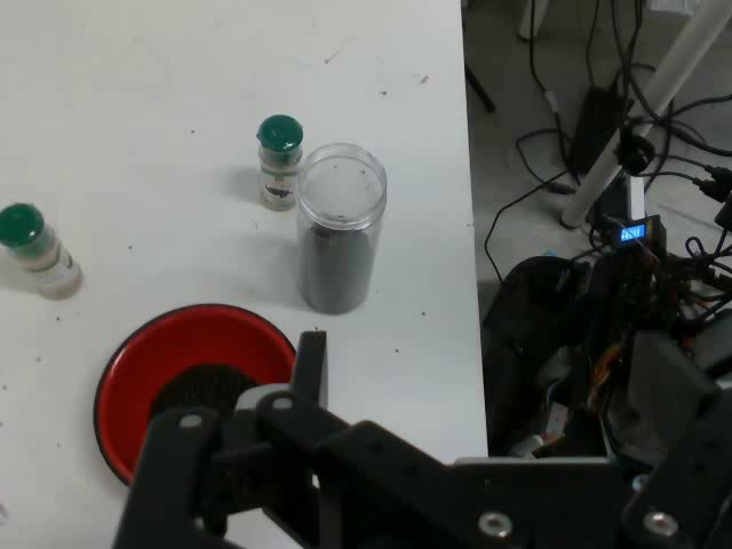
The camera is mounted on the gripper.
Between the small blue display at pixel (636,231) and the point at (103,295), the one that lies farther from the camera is the small blue display at pixel (636,231).
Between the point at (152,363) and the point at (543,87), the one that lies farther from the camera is the point at (543,87).
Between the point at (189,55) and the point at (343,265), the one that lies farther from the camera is the point at (189,55).
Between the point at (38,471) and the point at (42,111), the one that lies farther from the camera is the point at (42,111).
